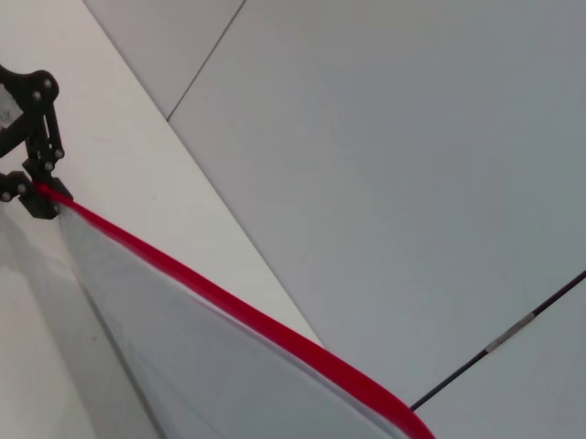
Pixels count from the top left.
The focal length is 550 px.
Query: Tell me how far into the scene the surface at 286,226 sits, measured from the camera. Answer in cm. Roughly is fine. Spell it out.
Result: fifty-four centimetres
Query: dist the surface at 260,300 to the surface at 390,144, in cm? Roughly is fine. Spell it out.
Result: eighteen centimetres
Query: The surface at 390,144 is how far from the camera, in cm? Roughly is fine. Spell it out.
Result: forty-seven centimetres
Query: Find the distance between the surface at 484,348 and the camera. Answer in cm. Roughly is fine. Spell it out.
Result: forty-three centimetres
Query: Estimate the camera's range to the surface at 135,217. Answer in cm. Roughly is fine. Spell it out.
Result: forty-seven centimetres
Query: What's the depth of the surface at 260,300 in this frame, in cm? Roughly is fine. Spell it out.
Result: fifty centimetres
